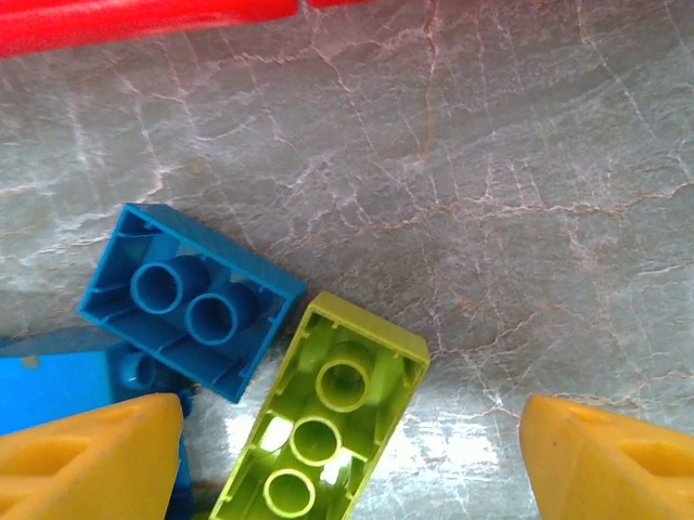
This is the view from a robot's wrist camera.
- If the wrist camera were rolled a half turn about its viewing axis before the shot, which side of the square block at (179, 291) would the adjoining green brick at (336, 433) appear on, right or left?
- left
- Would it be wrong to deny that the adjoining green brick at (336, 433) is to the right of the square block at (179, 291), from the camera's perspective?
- yes
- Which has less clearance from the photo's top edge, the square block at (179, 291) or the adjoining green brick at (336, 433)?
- the square block
